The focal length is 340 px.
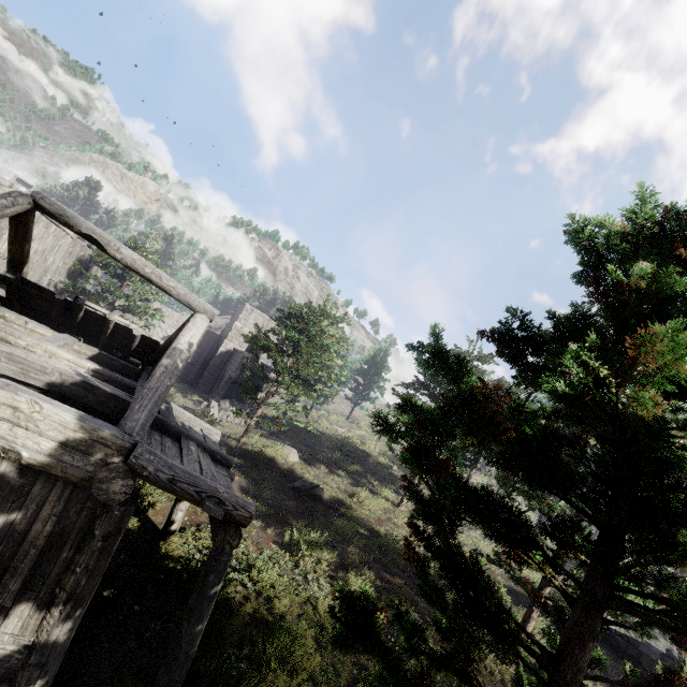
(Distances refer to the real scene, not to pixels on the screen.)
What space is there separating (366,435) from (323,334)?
76.6ft

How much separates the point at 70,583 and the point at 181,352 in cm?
449

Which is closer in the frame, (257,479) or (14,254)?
(14,254)

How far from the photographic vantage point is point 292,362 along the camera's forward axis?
1886cm

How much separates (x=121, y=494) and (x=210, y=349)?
3266 centimetres

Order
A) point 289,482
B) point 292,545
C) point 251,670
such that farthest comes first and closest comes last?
1. point 289,482
2. point 292,545
3. point 251,670

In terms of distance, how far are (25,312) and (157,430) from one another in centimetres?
854

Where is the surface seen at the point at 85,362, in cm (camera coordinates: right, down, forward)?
(-656, 48, 873)

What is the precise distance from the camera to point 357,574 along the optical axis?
1148 cm

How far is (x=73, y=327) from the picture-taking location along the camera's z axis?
11656 mm

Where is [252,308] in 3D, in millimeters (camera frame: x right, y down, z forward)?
(-9333, -3590, 35344)

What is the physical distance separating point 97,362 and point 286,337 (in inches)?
333

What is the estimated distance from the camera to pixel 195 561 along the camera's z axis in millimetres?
9539

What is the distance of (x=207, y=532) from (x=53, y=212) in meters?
10.1

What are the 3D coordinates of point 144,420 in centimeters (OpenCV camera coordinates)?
(-348, 134, 600)

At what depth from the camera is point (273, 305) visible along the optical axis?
71.9 meters

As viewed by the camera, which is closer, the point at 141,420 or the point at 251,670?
the point at 141,420

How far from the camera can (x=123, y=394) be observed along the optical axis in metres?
7.54

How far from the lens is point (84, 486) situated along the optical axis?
16.7ft

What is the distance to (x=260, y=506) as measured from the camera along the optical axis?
1400 centimetres

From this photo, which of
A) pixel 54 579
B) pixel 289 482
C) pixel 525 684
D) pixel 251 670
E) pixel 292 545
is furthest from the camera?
pixel 289 482

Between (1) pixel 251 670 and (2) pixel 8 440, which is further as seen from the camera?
(1) pixel 251 670

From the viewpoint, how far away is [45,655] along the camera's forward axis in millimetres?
4914
